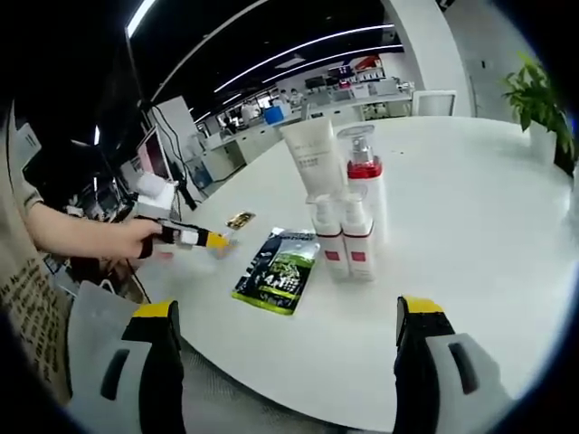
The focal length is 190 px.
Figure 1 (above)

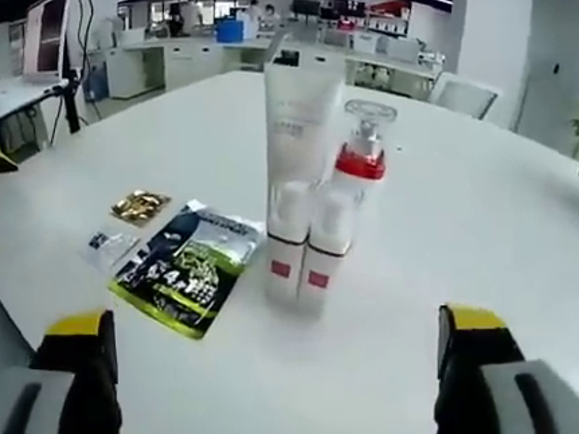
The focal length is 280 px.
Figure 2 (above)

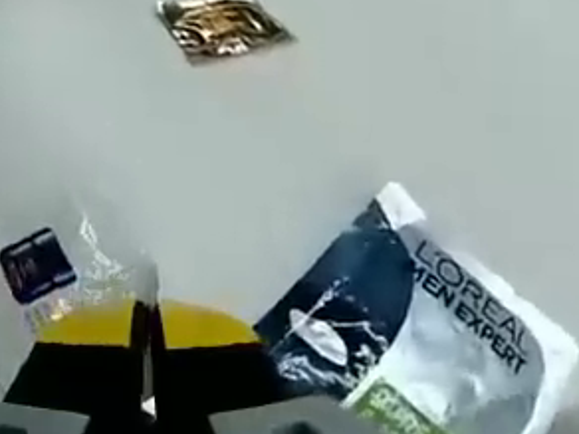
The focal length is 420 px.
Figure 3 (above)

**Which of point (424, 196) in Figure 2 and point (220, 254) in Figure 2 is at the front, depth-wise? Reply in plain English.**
It looks like point (220, 254) in Figure 2 is nearer.

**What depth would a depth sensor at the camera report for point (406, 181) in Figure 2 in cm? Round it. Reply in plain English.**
I'd estimate 45 cm.

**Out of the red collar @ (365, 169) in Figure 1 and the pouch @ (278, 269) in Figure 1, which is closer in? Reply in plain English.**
The red collar is nearer the lens.

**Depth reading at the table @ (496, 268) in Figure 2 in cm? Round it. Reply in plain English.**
It's about 29 cm away.

